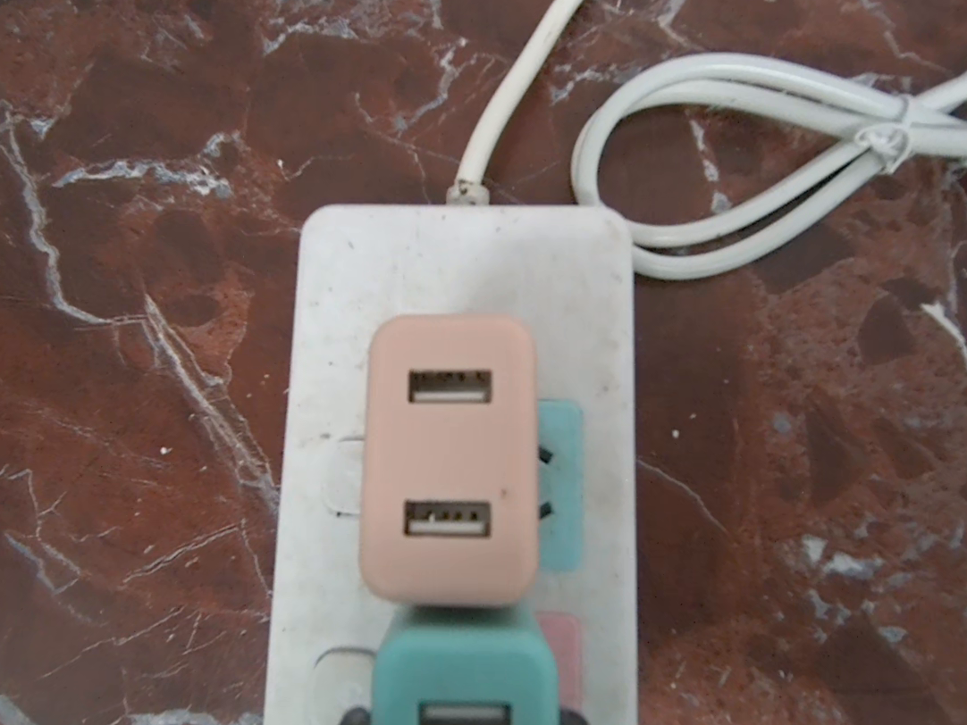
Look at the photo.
If a depth cutoff kept only the closer of the plug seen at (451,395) and the power strip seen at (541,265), would the plug be kept?
=> yes
Printing this photo line by line beginning at the top, would the power strip start printing later than the plug?
=> no
